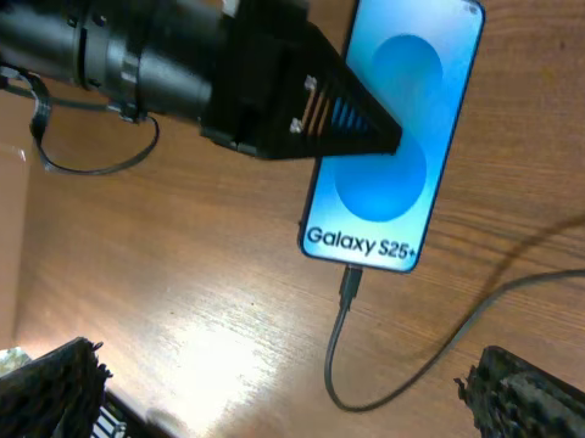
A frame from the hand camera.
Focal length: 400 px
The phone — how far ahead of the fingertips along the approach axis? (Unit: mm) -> Approximately 159 mm
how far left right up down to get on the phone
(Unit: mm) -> 65 mm right, 70 mm up
